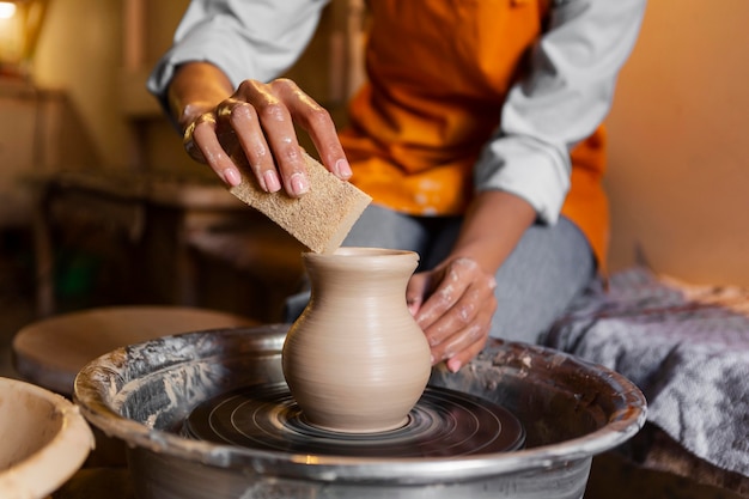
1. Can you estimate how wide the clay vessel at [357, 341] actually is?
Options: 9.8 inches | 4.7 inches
4.7 inches
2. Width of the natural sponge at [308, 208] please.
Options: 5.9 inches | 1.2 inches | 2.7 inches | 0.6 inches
2.7 inches
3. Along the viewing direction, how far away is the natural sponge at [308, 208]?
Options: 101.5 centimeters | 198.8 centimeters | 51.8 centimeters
101.5 centimeters
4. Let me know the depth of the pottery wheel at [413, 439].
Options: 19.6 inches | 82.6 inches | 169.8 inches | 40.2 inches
40.2 inches
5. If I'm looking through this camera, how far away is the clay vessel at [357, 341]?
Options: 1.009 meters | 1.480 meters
1.009 meters
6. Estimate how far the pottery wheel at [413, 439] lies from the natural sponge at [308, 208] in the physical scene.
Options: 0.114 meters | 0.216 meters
0.216 meters
